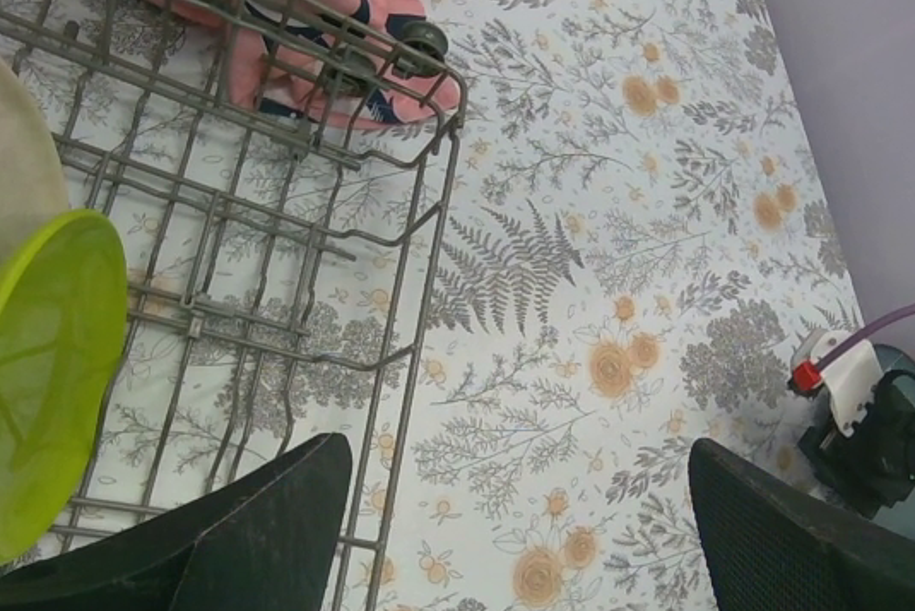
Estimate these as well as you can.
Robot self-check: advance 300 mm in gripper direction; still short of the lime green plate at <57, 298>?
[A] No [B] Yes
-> A
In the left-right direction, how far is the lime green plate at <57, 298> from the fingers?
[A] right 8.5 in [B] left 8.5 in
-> B
